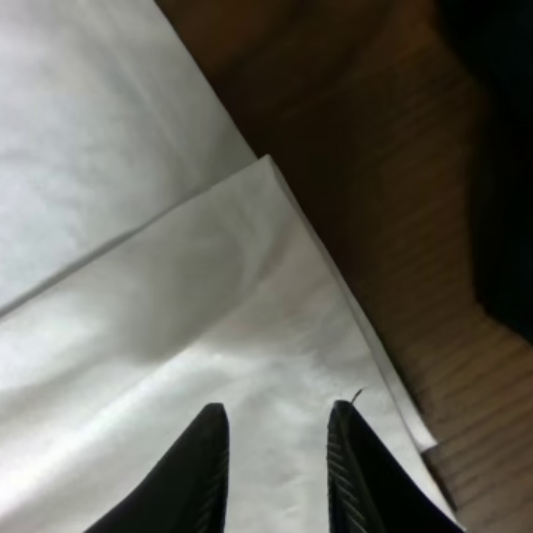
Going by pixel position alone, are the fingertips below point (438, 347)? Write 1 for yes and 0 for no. 1.
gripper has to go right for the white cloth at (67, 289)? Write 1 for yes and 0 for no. 0
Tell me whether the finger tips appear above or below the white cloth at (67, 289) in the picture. The finger tips appear below the white cloth at (67, 289) in the picture.
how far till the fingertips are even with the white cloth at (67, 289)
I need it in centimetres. Estimated 6.0 cm.
